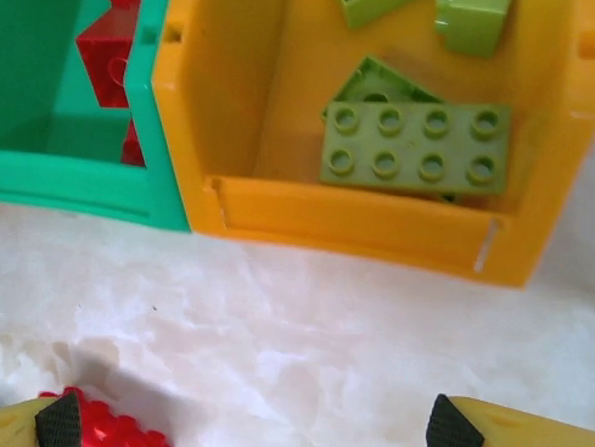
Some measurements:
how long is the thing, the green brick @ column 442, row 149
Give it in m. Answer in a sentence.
The physical length of the green brick @ column 442, row 149 comes to roughly 0.062 m.
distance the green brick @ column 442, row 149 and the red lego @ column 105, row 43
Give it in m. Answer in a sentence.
As the crow flies, the green brick @ column 442, row 149 to the red lego @ column 105, row 43 is 0.135 m.
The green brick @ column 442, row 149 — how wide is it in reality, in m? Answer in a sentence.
The true width of the green brick @ column 442, row 149 is 0.032 m.
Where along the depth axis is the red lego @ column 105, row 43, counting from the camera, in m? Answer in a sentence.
The z-distance from the camera to the red lego @ column 105, row 43 is 0.189 m.
